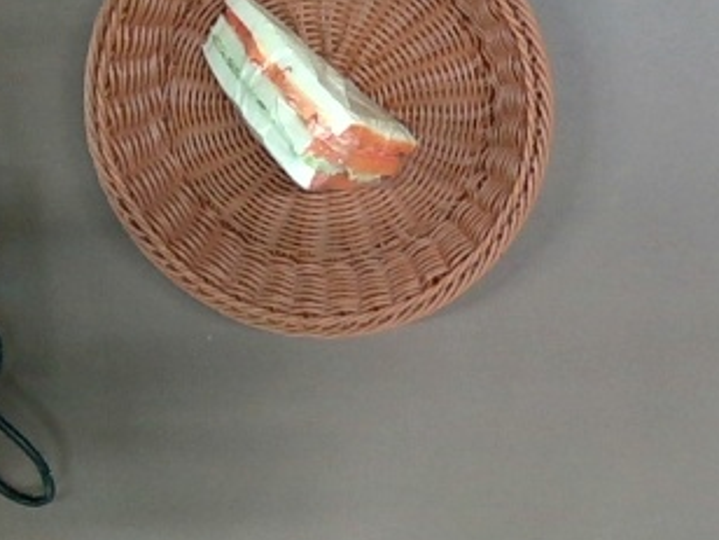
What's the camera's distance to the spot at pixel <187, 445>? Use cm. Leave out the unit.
70.5
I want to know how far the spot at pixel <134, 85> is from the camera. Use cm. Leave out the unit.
60.2
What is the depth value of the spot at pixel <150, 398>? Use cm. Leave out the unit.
69.7
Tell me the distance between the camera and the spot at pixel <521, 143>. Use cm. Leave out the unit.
57.3
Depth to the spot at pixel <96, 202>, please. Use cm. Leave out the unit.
66.1
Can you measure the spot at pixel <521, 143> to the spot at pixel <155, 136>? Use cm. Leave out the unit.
24.3
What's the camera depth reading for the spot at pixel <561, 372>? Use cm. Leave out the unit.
65.8
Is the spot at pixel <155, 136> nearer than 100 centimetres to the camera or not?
yes
